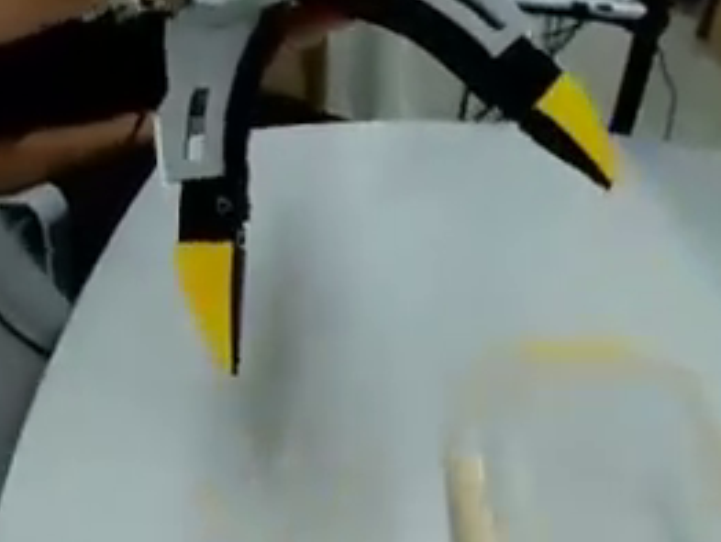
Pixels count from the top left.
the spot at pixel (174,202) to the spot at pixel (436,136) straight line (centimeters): 26.0
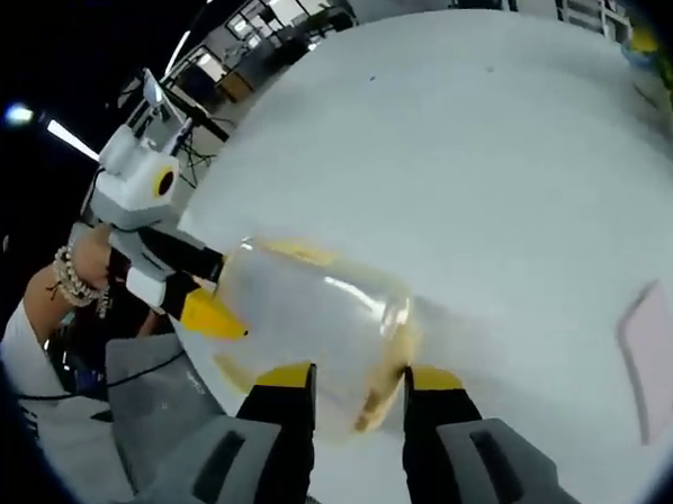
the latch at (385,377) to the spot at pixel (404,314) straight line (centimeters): 7.3
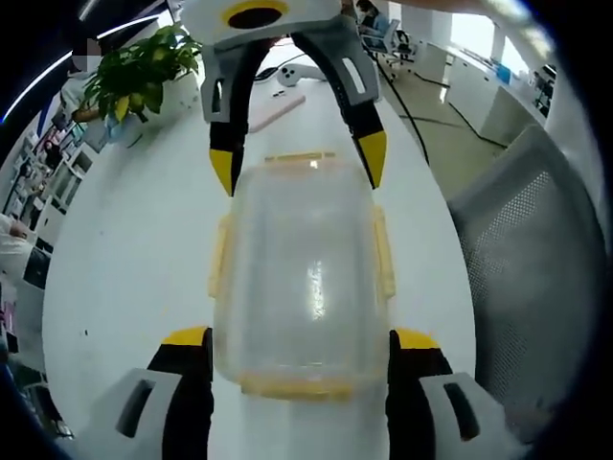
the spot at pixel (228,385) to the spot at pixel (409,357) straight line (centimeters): 17.2
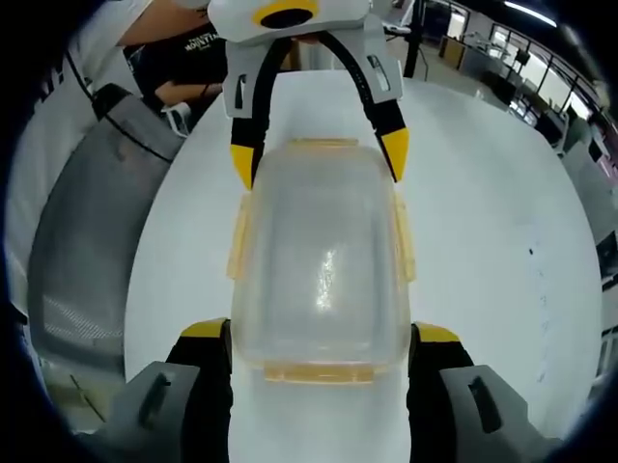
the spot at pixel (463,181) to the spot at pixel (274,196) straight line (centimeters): 25.7
